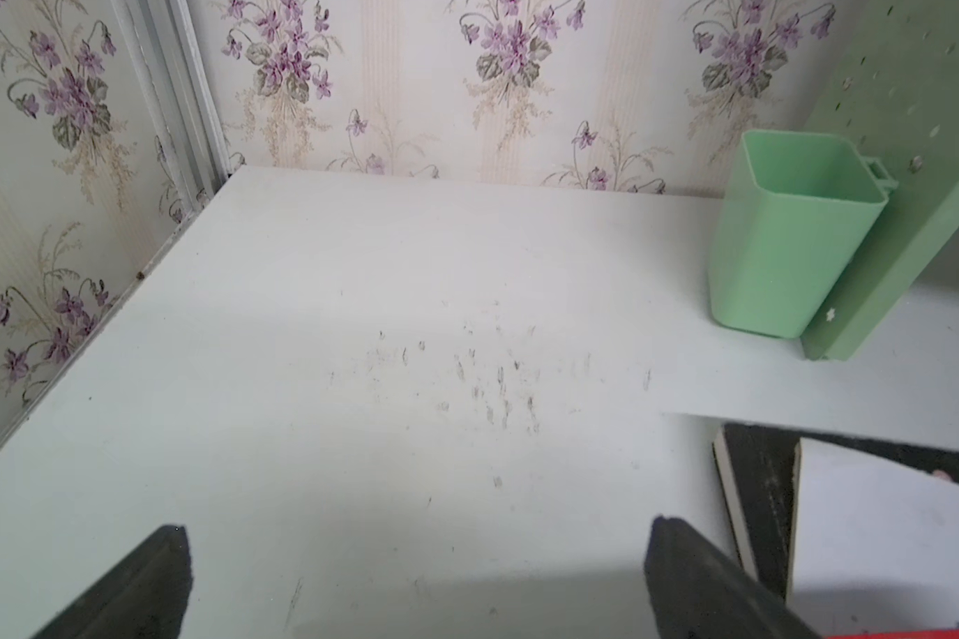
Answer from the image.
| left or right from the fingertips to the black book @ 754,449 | Right |
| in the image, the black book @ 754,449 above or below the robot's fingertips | Above |
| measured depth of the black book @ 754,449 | 0.24 m |
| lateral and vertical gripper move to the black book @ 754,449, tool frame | Right: 0.17 m, then down: 0.09 m |
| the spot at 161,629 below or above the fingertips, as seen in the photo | Below |
